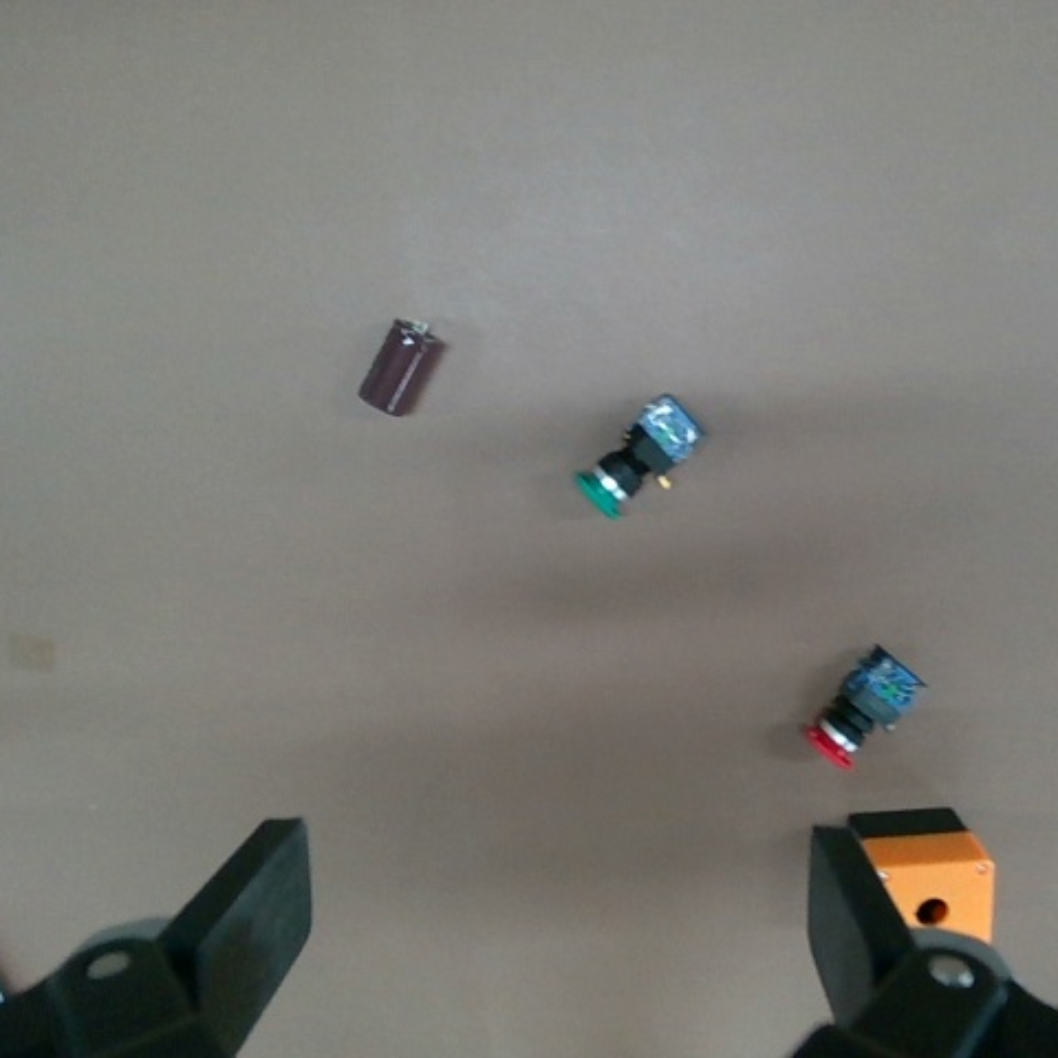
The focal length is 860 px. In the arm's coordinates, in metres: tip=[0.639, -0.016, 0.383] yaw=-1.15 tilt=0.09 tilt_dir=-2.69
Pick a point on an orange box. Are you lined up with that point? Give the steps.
Orange box: pixel (922, 869)
Spot straight below the gripper: (597, 511)
Offset right in the image ≈ 0.203 m
Offset up in the image ≈ -0.228 m
Image right, in the arm's axes = (cos(yaw), sin(yaw)) = (cos(-1.15), sin(-1.15)) = (0.408, -0.913)
Image up, in the arm's axes = (-sin(yaw), cos(yaw)) = (0.913, 0.408)
Move = offset right · image right + offset up · image up = 0.203 · (0.408, -0.913) + (-0.228) · (0.913, 0.408) = (-0.125, -0.278) m
Goal = tip + move = (0.639, -0.016) + (-0.125, -0.278) = (0.514, -0.294) m
Distance to move = √((-0.125)² + (-0.278)²) = 0.305 m
Lined up (within 0.02 m)? 0.305 ≥ 0.02, so no
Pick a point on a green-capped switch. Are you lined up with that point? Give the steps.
Green-capped switch: pixel (640, 459)
Spot straight below the gripper: (597, 511)
Offset right in the image ≈ 0.026 m
Offset up in the image ≈ 0.030 m
Image right, in the arm's axes = (cos(yaw), sin(yaw)) = (cos(-1.15), sin(-1.15)) = (0.408, -0.913)
Image up, in the arm's axes = (-sin(yaw), cos(yaw)) = (0.913, 0.408)
Move = offset right · image right + offset up · image up = 0.026 · (0.408, -0.913) + 0.030 · (0.913, 0.408) = (0.038, -0.011) m
Goal = tip + move = (0.639, -0.016) + (0.038, -0.011) = (0.677, -0.027) m
Distance to move = √(0.038² + (-0.011)²) = 0.040 m
Lined up (within 0.02 m)? 0.040 ≥ 0.02, so no
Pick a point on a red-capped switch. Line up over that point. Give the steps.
Red-capped switch: pixel (862, 708)
Spot straight below the gripper: (597, 511)
Offset right in the image ≈ 0.169 m
Offset up in the image ≈ -0.132 m
Image right, in the arm's axes = (cos(yaw), sin(yaw)) = (cos(-1.15), sin(-1.15)) = (0.408, -0.913)
Image up, in the arm's axes = (-sin(yaw), cos(yaw)) = (0.913, 0.408)
Move = offset right · image right + offset up · image up = 0.169 · (0.408, -0.913) + (-0.132) · (0.913, 0.408) = (-0.052, -0.208) m
Goal = tip + move = (0.639, -0.016) + (-0.052, -0.208) = (0.587, -0.224) m
Distance to move = √((-0.052)² + (-0.208)²) = 0.214 m
Lined up before the move (within 0.02 m)? 0.214 ≥ 0.02, so no
